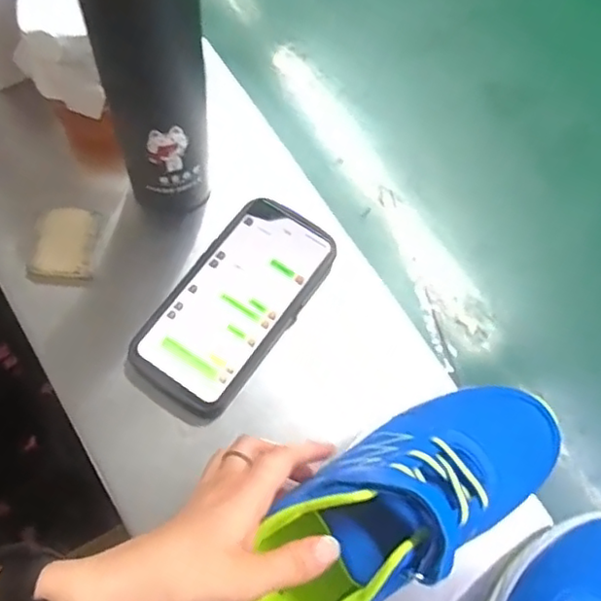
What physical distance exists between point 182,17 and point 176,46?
1.6cm

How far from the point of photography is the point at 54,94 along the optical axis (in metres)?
0.445

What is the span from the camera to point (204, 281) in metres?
0.451

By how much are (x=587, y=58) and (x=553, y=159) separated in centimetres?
9.5

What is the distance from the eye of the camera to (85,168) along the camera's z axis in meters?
0.530

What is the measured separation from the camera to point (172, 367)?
420mm

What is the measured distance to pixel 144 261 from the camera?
52.9 centimetres

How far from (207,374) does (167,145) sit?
150mm

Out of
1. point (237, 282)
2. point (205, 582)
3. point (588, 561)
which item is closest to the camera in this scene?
point (205, 582)

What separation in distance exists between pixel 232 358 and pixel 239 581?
0.573 ft

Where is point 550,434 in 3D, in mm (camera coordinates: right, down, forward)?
(151, 82, 386)

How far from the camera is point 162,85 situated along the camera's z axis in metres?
0.376

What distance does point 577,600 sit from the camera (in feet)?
1.100

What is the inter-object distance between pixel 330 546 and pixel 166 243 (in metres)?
0.301

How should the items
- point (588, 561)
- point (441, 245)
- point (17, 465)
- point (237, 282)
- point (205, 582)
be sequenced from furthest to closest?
point (17, 465), point (441, 245), point (237, 282), point (588, 561), point (205, 582)

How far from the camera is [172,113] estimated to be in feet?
1.287

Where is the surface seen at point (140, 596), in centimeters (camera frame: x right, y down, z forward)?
(-7.2, 13.2, 26.2)

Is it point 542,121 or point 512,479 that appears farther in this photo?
point 542,121

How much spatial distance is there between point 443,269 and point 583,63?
0.222m

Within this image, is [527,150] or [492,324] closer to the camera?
[492,324]

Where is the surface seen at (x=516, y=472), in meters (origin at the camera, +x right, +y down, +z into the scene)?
(0.127, 0.102, 0.370)

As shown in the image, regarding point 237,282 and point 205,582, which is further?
point 237,282

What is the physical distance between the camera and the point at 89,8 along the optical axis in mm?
341
